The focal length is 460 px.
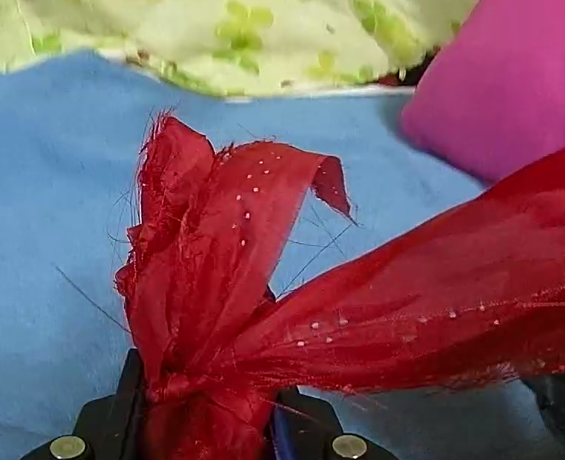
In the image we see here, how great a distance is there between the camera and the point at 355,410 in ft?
0.796

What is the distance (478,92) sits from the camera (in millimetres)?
412

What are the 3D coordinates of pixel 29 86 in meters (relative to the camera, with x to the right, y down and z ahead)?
(-0.281, -0.168, 0.439)

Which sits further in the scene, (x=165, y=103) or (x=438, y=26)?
(x=438, y=26)

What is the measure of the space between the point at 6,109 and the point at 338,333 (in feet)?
1.552

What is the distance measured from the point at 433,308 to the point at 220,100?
534 mm

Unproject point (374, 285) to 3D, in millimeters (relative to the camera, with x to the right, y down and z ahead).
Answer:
(22, 13, 108)

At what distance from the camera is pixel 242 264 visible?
4.26 inches

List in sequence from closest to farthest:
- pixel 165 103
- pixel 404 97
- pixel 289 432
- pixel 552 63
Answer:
pixel 289 432
pixel 552 63
pixel 165 103
pixel 404 97

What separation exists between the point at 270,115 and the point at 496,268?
47.9cm

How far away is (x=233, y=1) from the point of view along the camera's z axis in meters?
0.682

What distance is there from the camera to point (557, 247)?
0.337 feet

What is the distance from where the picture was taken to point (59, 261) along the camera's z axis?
1.075 feet

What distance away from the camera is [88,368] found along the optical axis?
0.252 m

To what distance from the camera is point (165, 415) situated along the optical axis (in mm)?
90

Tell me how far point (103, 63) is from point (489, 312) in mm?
518

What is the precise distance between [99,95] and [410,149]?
35.2 cm

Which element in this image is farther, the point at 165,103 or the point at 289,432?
the point at 165,103

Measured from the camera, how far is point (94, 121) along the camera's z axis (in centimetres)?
44.1

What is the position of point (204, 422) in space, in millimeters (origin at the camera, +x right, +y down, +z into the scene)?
(-16, 41, 90)

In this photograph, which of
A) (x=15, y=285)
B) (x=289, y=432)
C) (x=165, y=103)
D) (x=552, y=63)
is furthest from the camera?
(x=165, y=103)

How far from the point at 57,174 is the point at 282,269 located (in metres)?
0.245

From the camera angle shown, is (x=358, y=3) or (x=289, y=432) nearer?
(x=289, y=432)
